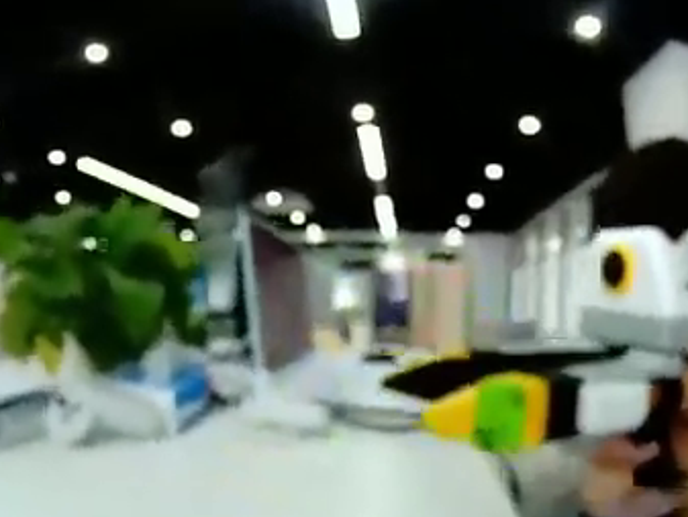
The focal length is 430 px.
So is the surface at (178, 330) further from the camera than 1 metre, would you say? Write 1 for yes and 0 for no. 0
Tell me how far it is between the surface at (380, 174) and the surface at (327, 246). 1.60 metres
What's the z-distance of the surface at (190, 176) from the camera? 5.36 metres
